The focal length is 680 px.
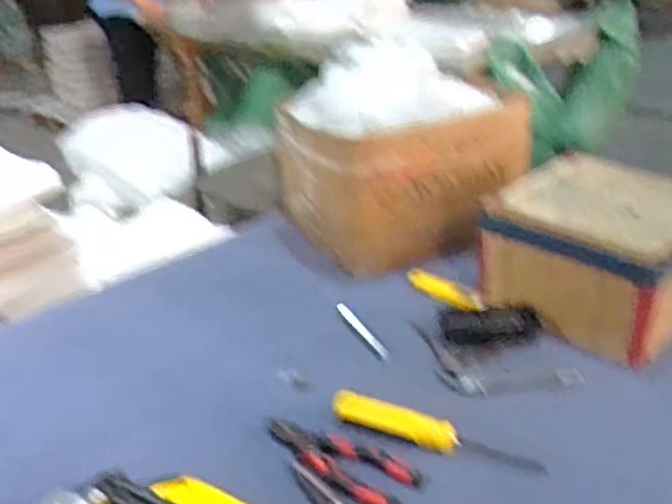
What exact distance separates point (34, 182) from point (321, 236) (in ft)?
2.142

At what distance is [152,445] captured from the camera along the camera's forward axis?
0.670 m

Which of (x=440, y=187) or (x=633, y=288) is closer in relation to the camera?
(x=633, y=288)

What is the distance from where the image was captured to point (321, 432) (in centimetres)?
62.5

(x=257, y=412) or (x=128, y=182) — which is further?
(x=128, y=182)

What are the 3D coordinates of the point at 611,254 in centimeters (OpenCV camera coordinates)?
(28.1, 0.3, 69.2)

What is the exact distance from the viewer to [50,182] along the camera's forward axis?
1299mm

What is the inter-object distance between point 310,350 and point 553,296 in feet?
0.930

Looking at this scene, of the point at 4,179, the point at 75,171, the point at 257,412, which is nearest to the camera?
the point at 257,412

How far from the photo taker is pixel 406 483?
1.899ft

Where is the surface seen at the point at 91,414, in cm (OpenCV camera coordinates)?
(-25.7, 17.1, 71.3)

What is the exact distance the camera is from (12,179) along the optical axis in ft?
4.316

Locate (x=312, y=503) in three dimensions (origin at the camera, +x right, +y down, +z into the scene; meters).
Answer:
(-0.020, 0.210, 0.568)

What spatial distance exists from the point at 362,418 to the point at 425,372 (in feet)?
0.363

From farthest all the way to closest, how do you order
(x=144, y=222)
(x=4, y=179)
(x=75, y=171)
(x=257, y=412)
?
(x=75, y=171) > (x=144, y=222) > (x=4, y=179) > (x=257, y=412)

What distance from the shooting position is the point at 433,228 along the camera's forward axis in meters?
0.959

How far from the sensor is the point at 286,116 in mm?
968

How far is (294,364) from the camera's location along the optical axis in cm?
72.6

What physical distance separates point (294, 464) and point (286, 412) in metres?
0.069

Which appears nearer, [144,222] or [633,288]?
[633,288]

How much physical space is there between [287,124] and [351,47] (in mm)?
201

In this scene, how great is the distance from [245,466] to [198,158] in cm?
178.1

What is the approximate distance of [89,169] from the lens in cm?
241.4
